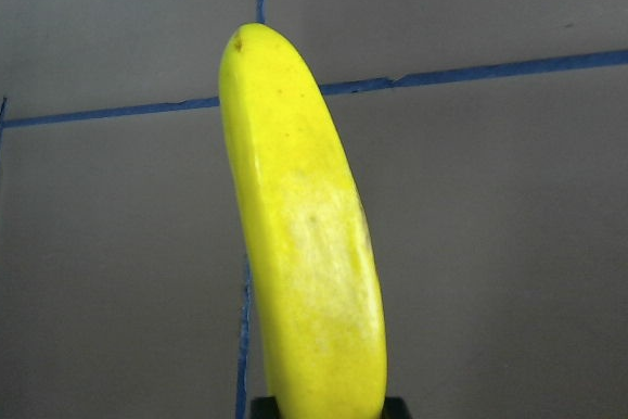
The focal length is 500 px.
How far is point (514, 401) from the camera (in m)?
0.33
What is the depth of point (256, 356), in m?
0.43
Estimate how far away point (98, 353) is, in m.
0.52
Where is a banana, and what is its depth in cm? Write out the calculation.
Location: (318, 299)
Opposite edges: (244, 233), (362, 212)
Size in the image = sqrt((362 - 244)^2 + (233 - 212)^2) = 120 px
Actual size: about 3.3 cm
Depth = focal length * actual size / size in the image = 500 * 3.3 / 120 = 13.8 cm
